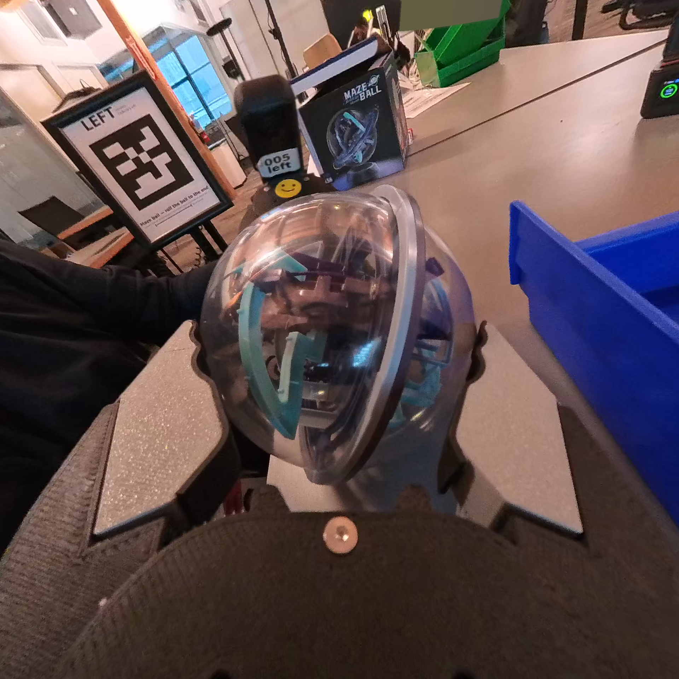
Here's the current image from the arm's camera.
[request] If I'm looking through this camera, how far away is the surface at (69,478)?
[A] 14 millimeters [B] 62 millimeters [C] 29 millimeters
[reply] [B]
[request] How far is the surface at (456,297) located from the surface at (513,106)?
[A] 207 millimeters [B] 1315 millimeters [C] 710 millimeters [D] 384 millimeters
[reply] [C]
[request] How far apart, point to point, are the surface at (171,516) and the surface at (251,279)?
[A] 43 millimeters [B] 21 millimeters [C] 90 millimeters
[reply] [C]
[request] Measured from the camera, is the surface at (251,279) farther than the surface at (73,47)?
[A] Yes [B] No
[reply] [B]
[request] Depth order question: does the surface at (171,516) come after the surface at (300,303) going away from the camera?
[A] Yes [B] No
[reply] [B]
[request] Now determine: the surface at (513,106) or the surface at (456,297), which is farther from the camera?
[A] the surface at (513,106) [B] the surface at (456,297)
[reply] [A]
